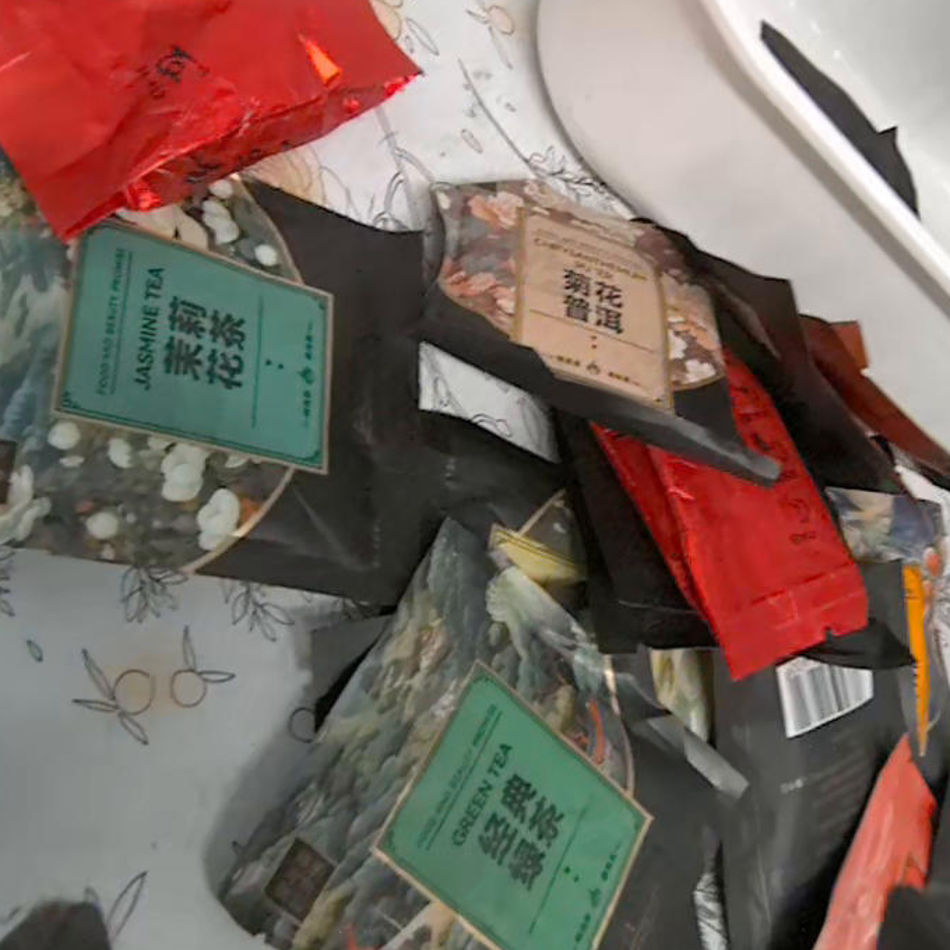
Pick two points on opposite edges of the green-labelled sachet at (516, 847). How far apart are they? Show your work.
Real size ≈ 3.6 cm
Edges: (460, 915), (588, 762)
Size in the image = √((588 - 460)² + (915 - 762)²) = 199 px
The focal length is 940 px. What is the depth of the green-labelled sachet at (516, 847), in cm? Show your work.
Depth = focal length · real size / size in the image = 940 · 3.6 / 199 = 17.0 cm
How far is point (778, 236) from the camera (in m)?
0.25
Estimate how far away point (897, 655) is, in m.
0.23
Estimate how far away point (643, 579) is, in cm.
19.7
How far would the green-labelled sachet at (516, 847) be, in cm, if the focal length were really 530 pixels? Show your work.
Depth = focal length · real size / size in the image = 530 · 3.6 / 199 = 9.6 cm
